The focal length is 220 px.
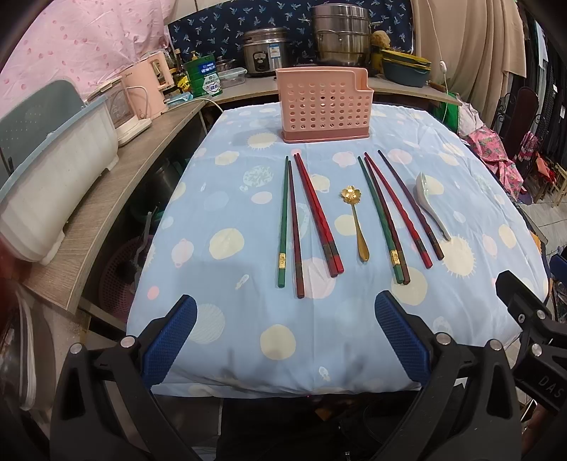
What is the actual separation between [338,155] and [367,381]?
13.48 inches

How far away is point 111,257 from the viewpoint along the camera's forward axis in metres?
0.53

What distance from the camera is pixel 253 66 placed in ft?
2.68

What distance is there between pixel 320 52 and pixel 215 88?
505 mm

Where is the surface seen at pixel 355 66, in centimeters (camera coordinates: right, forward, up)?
(32.6, 74.4, 74.1)

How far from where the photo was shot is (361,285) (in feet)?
0.71

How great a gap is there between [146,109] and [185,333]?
0.75 meters

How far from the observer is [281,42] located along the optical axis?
740mm

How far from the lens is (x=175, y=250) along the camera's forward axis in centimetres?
27.1

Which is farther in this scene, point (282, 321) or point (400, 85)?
point (400, 85)

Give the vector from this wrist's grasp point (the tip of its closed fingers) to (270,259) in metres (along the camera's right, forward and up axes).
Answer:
(-0.015, 0.118, 0.001)

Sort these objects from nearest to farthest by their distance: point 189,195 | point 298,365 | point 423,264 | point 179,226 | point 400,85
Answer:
point 298,365 < point 423,264 < point 179,226 < point 189,195 < point 400,85

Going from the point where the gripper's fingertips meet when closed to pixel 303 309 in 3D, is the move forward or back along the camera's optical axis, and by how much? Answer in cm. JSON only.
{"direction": "forward", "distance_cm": 7.6}

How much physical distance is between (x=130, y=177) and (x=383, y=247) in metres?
0.45

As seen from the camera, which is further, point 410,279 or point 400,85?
point 400,85

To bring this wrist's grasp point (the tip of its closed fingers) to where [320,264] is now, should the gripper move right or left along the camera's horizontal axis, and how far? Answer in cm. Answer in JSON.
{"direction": "right", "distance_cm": 4.1}

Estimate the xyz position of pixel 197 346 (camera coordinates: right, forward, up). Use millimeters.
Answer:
(-89, 188, -120)

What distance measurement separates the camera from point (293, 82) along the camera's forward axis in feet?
1.03

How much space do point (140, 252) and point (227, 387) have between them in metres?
0.56

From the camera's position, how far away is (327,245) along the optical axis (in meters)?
0.25

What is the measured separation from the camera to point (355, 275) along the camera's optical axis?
8.81 inches

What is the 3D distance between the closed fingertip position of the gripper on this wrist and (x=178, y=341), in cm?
7.0

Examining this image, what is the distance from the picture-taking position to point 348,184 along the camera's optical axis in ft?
1.03

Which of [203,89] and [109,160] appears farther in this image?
[203,89]

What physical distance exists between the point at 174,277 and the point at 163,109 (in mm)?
706

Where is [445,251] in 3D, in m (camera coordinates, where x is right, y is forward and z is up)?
(0.209, 0.224, -0.027)

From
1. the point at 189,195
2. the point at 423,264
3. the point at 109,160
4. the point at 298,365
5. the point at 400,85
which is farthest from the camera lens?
the point at 400,85
